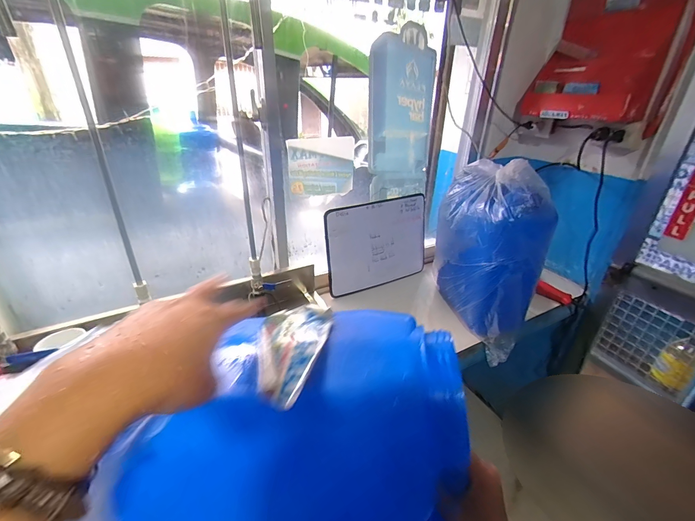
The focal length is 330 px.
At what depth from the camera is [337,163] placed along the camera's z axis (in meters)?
0.950

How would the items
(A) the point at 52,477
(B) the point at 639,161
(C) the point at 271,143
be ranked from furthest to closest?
1. (B) the point at 639,161
2. (C) the point at 271,143
3. (A) the point at 52,477

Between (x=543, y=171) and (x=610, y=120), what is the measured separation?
0.316 meters

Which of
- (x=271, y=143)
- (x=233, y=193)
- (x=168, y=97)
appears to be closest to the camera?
(x=271, y=143)

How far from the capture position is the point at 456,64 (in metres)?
1.176

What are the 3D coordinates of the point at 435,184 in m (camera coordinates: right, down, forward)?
(0.373, -0.320, 1.406)

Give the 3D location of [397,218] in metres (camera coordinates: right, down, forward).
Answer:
(0.169, -0.141, 1.124)

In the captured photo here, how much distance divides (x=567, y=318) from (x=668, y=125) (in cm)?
64.0

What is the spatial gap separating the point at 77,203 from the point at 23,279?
220 millimetres

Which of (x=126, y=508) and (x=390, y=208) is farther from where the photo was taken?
(x=390, y=208)

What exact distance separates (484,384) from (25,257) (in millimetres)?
1831

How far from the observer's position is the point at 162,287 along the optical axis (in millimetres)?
891

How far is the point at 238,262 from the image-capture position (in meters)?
0.979

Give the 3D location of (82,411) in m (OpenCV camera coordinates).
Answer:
(-0.122, 0.069, 0.153)

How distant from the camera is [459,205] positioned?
90.6cm

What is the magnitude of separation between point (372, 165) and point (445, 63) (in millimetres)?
573

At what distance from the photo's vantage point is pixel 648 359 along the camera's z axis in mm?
1797

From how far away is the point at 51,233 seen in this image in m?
0.739

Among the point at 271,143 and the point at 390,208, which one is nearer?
the point at 271,143

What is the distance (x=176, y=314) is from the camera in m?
0.222

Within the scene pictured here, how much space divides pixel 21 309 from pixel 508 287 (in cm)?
117.5

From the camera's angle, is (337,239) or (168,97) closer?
(337,239)

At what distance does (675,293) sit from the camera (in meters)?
0.895
